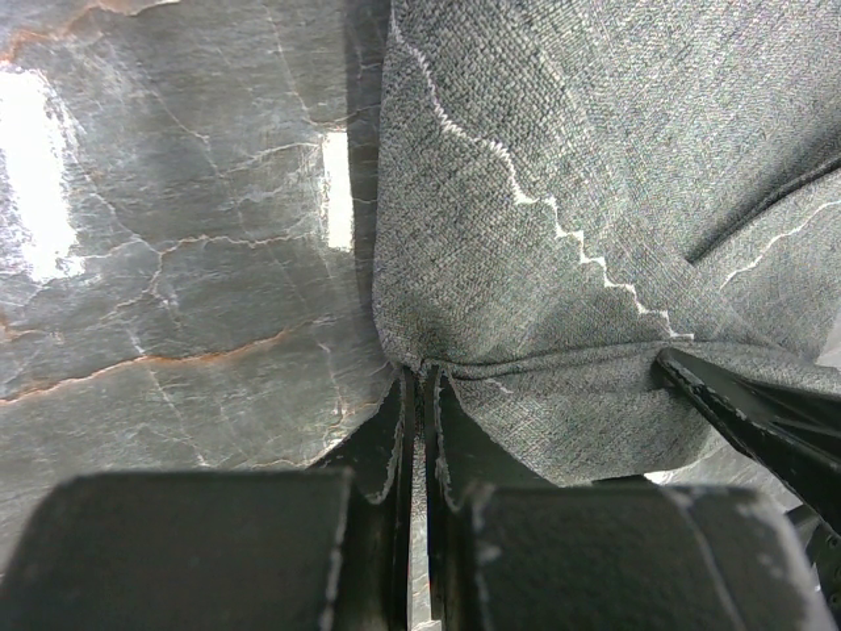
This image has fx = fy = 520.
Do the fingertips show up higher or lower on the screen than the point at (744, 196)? lower
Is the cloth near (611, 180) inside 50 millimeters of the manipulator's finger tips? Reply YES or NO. NO
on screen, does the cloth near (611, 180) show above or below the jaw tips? above
